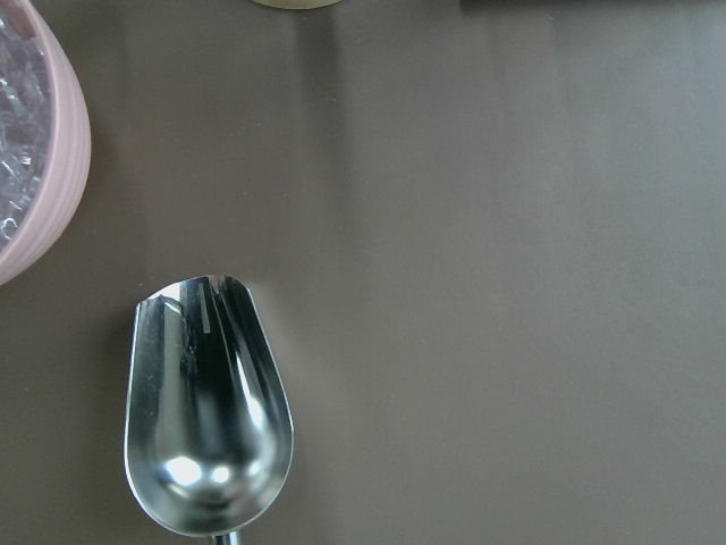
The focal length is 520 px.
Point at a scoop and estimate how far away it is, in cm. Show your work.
Position in the image: (208, 437)
Opposite edges: (126, 410), (288, 410)
Apparent size = 288 - 126 = 162 px
True size ≈ 9.4 cm
Depth = focal length · true size / apparent size = 520 · 9.4 / 162 = 30.2 cm
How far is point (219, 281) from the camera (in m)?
0.32
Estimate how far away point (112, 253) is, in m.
0.34
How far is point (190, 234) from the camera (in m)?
0.34
